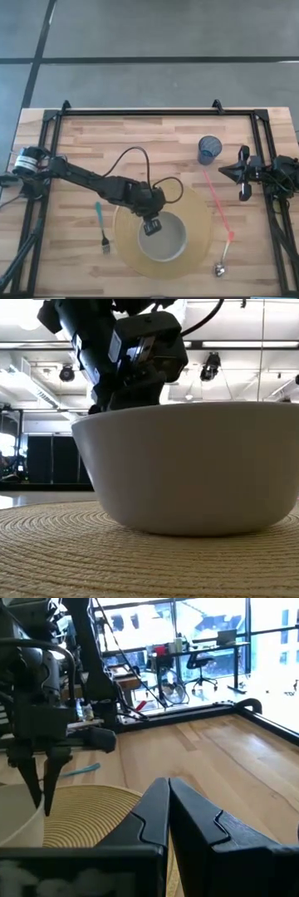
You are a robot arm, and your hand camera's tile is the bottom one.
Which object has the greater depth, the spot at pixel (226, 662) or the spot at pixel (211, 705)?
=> spot at pixel (226, 662)
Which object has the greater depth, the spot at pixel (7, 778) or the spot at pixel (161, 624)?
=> spot at pixel (161, 624)
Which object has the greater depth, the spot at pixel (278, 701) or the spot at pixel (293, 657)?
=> spot at pixel (293, 657)
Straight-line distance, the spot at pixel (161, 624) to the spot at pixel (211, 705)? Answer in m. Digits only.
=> 3.97
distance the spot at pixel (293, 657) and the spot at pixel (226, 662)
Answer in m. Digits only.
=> 1.09
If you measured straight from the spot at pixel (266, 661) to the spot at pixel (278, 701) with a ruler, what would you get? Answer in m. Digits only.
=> 1.18
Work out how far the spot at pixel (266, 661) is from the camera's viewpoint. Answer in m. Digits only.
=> 4.63
